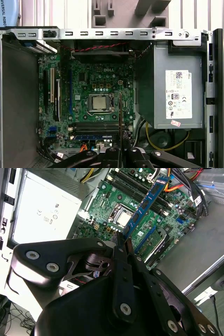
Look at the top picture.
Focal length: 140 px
1. Estimate the distance between the camera and the silver power supply near x=178, y=94. Give it in mm. No need to be exact. Digits only.
220
2. is the camera less than 200 millimeters away from the surface at x=90, y=126
Return a boolean.
false
3. Can you tell if the black socket rails near x=95, y=125 is more than 700 millimeters away from the camera? Return a boolean.
false
4. What distance is the surface at x=5, y=24 from the camera at in mm? No need to be exact. Digits only.
330
5. Which sits closer to the camera, the surface at x=106, y=138 or the surface at x=102, y=162, in this frame?
surface at x=102, y=162
6. distance from camera to the surface at x=47, y=127 in mm? No need to be exact. Digits only.
353
7. distance camera the surface at x=122, y=91
Give it in mm. No need to be exact. Digits only.
360
8. How much distance lies between the black socket rails near x=95, y=125 and the silver power supply near x=178, y=94, point to point in mm? No need to be exact. Digits only.
219
